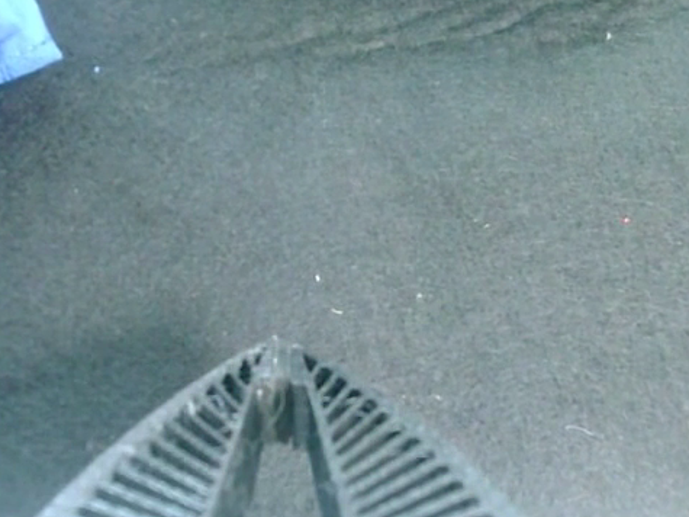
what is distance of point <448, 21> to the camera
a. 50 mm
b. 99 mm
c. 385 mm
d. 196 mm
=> d.
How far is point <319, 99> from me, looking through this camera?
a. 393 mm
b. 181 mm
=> b.
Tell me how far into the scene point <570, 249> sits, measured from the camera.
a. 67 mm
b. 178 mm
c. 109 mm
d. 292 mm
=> b.
